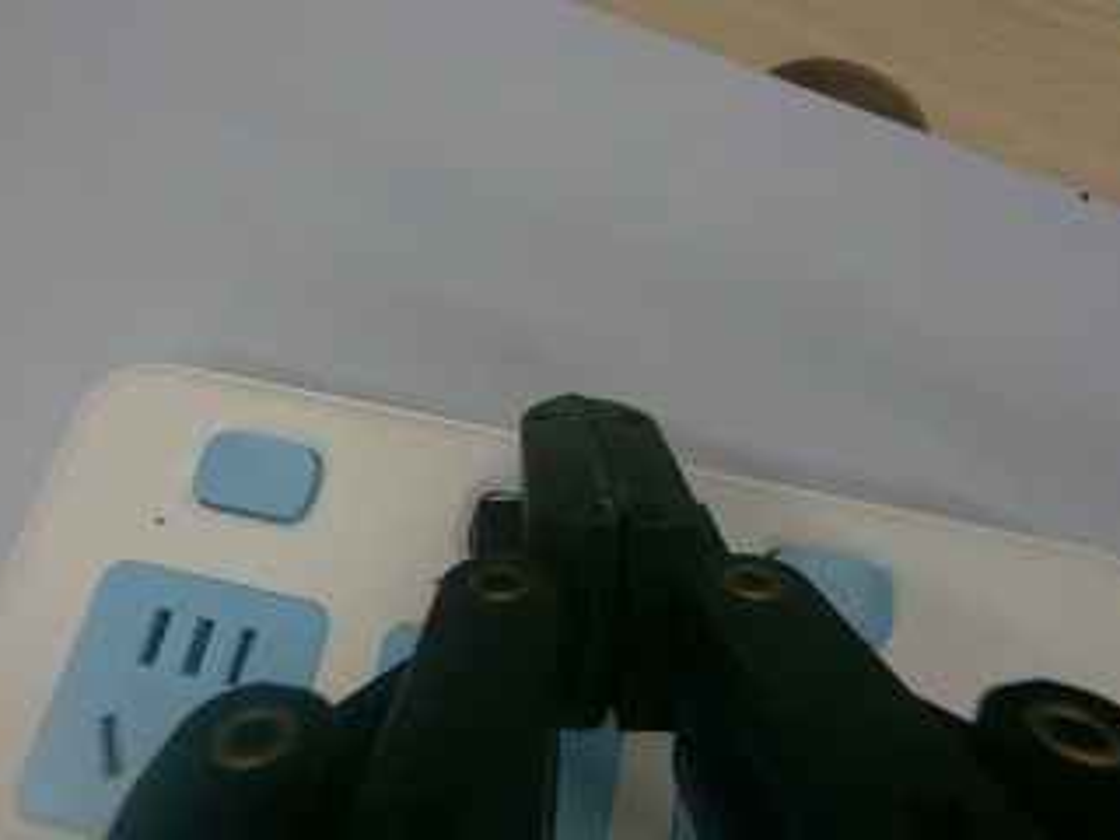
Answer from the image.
<question>Give a pixel on a blue button, and its distance along the optical axis in cm. Write "not visible" for anything that's not in the picture.</question>
<answer>(257, 477), 11.2 centimetres</answer>
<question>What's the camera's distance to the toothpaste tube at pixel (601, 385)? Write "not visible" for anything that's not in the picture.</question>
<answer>not visible</answer>
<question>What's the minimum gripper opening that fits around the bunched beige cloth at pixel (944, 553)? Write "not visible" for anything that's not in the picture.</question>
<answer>not visible</answer>
